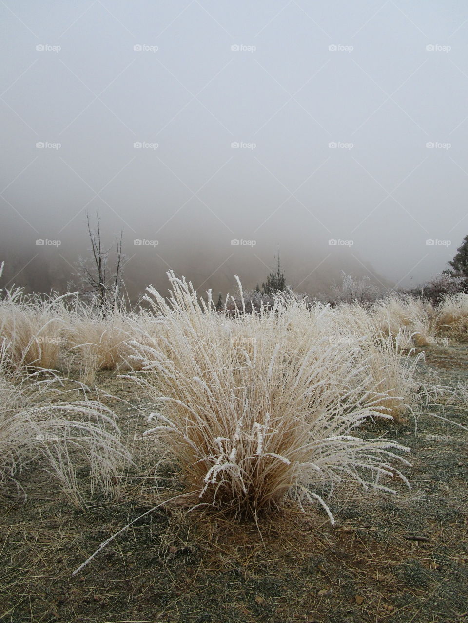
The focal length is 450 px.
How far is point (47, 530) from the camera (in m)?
1.379
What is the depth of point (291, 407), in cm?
149.0
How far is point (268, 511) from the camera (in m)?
1.453
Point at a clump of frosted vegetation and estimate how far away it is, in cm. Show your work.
Position in the image: (260, 405)
Opposite edges: (148, 300), (393, 491)
Size in pixels = sqrt((393 - 148)^2 + (491 - 300)^2) = 311 px
True size: about 105.0 cm
Depth = focal length * true size / size in pixels = 450 * 105.0 / 311 = 151.9 cm
